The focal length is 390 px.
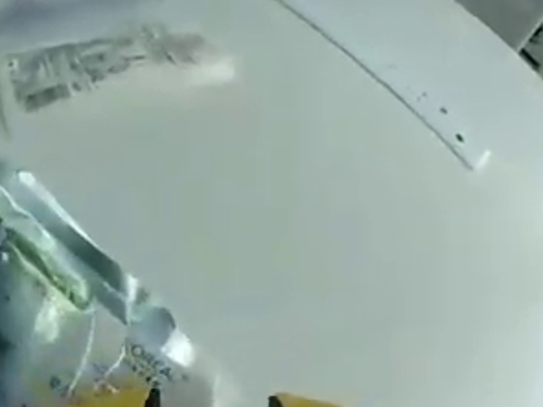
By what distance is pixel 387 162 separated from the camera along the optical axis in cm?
25.4

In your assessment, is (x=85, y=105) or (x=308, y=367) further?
(x=85, y=105)

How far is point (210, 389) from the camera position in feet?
0.451

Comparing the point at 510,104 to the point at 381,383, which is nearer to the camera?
the point at 381,383

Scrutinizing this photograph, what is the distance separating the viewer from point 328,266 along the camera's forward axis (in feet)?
0.619

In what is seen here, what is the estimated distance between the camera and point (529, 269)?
0.250 meters

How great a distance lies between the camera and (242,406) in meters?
0.138

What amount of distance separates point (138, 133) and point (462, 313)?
208 mm

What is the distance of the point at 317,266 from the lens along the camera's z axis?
18.6 cm

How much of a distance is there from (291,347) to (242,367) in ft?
0.078

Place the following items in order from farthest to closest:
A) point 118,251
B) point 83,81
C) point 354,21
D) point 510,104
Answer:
point 510,104, point 354,21, point 83,81, point 118,251

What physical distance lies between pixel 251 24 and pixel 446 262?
0.237 meters

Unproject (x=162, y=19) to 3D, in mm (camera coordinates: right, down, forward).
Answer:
(-80, -142, 267)

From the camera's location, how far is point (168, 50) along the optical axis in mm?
242

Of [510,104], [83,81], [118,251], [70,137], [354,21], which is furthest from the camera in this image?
[510,104]

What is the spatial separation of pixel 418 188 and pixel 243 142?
0.400 feet

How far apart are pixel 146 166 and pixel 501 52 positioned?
699mm

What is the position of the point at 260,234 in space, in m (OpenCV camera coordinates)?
(-0.005, 0.015, 0.185)

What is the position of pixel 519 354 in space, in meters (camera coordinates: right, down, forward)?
(0.162, 0.095, 0.200)

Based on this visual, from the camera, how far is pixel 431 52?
42.1 centimetres

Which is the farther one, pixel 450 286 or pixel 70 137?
pixel 450 286

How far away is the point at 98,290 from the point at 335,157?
0.159m

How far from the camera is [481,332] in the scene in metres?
0.199
